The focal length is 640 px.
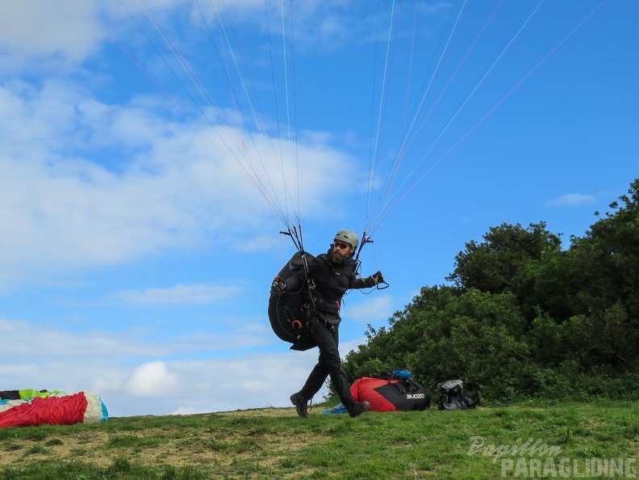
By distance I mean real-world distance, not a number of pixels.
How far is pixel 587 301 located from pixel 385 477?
37.9ft

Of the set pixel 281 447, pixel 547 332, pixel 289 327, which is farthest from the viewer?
pixel 547 332

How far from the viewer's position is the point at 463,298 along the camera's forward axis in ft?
65.2

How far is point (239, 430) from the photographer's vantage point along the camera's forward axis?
392 inches

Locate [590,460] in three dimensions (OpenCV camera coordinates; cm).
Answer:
(317, 257, 750)

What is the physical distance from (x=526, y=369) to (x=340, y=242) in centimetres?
732

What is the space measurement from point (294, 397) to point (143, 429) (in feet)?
8.78

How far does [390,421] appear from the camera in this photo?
10.2m

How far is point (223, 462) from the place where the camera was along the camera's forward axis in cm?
816

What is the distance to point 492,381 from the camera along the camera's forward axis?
16.1 m

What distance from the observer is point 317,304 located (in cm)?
1129

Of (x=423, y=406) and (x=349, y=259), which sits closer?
(x=349, y=259)

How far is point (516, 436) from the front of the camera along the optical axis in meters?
8.55

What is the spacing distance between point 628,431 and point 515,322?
33.2ft

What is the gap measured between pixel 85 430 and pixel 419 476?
6.08m

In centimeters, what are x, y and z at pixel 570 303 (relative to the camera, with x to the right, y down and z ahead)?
(688, 173, 1758)

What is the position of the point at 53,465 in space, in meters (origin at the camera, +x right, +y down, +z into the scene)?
(-3.39, 2.87, 8.20)

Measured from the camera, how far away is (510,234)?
24.1m

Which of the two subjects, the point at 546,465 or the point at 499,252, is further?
the point at 499,252

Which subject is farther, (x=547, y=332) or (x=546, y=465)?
(x=547, y=332)

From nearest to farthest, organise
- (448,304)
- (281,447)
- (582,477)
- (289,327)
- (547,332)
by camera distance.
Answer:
(582,477) → (281,447) → (289,327) → (547,332) → (448,304)

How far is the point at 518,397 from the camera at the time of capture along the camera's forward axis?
49.8ft

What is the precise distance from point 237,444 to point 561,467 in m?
4.28
